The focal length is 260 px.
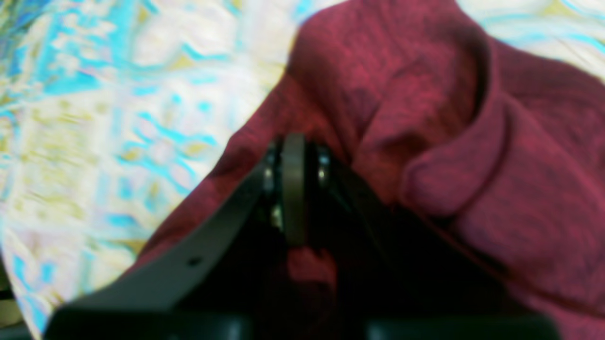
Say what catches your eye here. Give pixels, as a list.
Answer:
- t-shirt [473, 141]

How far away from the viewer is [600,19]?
0.392 feet

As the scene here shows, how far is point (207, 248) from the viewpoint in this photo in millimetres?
61

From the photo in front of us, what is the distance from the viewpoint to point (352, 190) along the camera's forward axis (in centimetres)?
8.5

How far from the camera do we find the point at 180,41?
0.577 ft

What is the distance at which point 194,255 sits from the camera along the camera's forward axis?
0.06m
